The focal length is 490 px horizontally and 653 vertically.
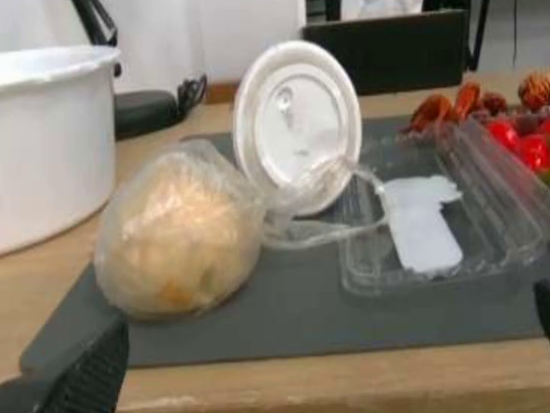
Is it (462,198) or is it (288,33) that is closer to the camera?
(462,198)

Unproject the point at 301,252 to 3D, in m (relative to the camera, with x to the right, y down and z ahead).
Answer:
(0.016, 0.022, 0.300)

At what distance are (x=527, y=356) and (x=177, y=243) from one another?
0.17 metres

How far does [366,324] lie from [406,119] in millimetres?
372

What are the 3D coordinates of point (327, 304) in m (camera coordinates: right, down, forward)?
(0.027, 0.038, 0.252)

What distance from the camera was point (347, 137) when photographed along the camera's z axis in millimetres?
342

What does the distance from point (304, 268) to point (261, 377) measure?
0.08 meters

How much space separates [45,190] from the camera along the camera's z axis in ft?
1.19

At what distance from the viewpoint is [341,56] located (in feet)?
2.30

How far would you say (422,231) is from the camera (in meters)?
0.30

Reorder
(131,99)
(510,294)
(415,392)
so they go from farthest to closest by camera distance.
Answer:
1. (131,99)
2. (510,294)
3. (415,392)

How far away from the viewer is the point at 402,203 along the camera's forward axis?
1.123 feet

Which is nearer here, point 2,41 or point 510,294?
point 510,294

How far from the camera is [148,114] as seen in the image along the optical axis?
25.79 inches

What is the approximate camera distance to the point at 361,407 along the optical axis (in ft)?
0.65

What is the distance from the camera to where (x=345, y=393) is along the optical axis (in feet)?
0.65

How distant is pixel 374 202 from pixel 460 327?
0.13m

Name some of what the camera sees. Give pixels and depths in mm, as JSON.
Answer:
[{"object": "blue-white cup", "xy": [299, 126], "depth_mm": 338}]
